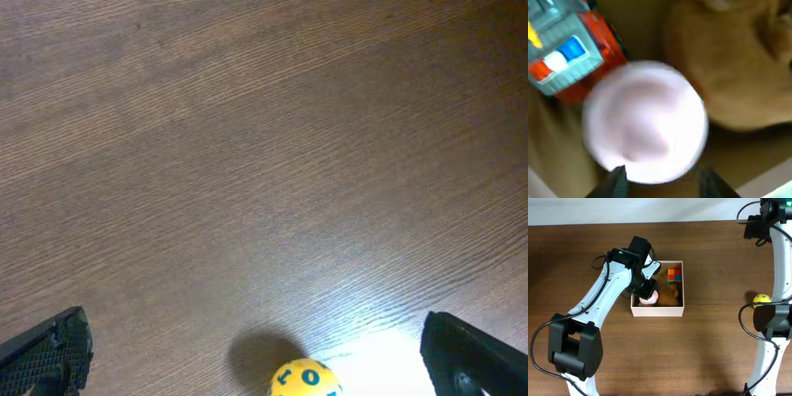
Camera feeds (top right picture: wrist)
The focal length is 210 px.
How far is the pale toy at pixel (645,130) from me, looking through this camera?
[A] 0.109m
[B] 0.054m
A
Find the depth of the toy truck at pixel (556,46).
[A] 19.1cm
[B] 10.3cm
B
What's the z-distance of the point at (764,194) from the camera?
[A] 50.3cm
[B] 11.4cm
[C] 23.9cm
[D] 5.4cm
B
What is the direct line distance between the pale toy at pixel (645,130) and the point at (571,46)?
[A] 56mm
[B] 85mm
A
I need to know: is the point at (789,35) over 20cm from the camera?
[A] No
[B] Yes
A
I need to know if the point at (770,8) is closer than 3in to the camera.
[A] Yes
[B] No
B
